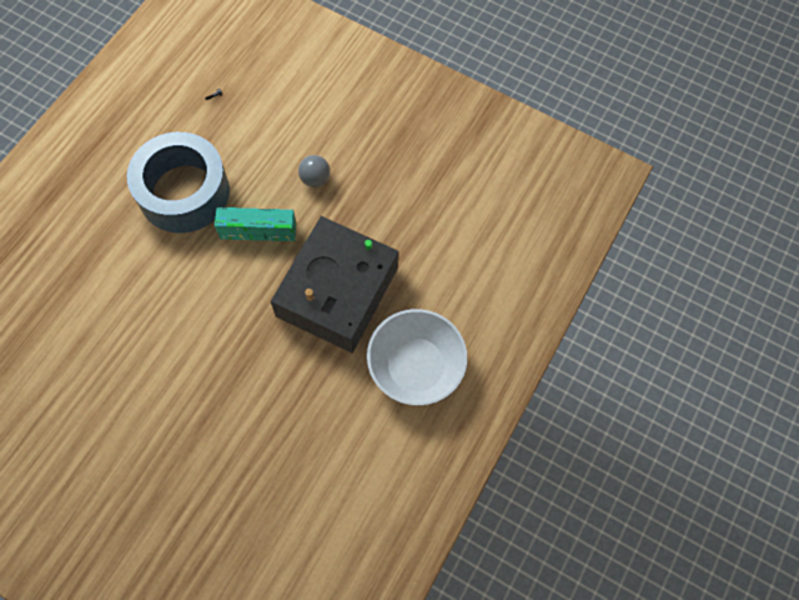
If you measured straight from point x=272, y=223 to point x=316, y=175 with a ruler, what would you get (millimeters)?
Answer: 82 mm
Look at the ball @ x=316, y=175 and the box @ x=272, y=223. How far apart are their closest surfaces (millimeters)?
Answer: 45 mm
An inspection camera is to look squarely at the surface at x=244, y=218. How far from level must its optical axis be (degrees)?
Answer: 90°
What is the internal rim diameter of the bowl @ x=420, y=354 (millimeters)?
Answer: 104 mm
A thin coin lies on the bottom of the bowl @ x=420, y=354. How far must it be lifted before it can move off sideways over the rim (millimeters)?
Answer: 33 mm
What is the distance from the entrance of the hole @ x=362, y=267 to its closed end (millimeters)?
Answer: 6 mm
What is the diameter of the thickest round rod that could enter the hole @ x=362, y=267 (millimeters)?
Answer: 14 mm
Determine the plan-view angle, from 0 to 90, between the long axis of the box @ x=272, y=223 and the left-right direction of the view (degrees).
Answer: 1°
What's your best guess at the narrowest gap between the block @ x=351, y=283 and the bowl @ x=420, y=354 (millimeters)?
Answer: 16 mm
